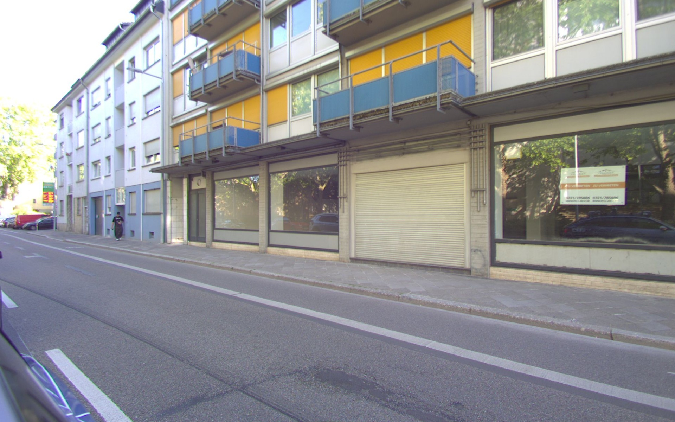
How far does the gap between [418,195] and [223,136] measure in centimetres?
721

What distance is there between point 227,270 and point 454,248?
21.3ft

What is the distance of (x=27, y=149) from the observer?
72.5 meters

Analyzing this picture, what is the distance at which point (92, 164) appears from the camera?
28544 mm

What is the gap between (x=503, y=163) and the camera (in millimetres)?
8268

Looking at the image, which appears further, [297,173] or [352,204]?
[297,173]

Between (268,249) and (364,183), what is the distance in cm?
490

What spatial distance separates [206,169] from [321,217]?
25.0ft

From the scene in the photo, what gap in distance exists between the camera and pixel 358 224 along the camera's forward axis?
1033 centimetres

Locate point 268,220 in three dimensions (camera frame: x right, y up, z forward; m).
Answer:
(-2.37, -0.37, 12.98)

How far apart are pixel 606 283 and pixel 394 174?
508cm

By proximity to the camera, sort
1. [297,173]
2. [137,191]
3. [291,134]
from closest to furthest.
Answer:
1. [291,134]
2. [297,173]
3. [137,191]

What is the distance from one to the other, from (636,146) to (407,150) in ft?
17.2

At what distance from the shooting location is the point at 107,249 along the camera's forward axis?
18.1 m

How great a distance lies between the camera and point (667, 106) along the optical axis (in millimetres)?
5948

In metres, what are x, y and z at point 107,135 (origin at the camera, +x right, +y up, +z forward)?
(-16.71, 5.35, 26.09)

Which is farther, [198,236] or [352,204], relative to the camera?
[198,236]

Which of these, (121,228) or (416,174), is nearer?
(416,174)

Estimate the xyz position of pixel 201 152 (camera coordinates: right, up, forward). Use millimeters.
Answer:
(-4998, 2139, 13466)

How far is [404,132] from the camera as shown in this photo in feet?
30.2

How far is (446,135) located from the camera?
855 cm

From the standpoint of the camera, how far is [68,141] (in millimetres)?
34175

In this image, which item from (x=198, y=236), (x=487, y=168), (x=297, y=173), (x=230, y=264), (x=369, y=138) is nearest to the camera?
(x=487, y=168)
